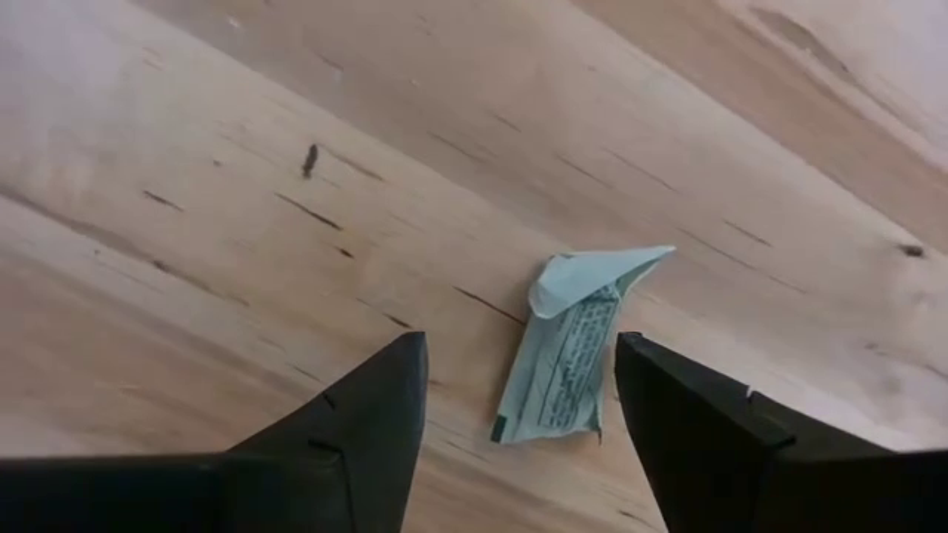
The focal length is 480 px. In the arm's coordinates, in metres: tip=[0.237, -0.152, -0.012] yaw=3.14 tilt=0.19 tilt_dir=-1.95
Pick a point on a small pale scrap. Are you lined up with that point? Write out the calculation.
Small pale scrap: at (551, 404)
Going straight down, the gripper lands at: (526, 349)
Gap right in the picture ≈ 0.005 m
Gap up in the picture ≈ -0.012 m
Picture right, in the arm's axes = (cos(yaw), sin(yaw)) = (cos(3.14), sin(3.14)) = (-1.000, 0.002)
Picture up, in the arm's axes = (-sin(yaw), cos(yaw)) = (-0.002, -1.000)
Move = gap right × picture right + gap up × picture up = 0.005 × (-1.000, 0.002) + (-0.012) × (-0.002, -1.000) = (-0.005, 0.012) m
Target = tip + move = (0.237, -0.152) + (-0.005, 0.012) = (0.232, -0.140) m
Distance to move = √((-0.005)² + 0.012²) = 0.013 m
Lined up (within 0.02 m)? 0.013 < 0.02, so yes
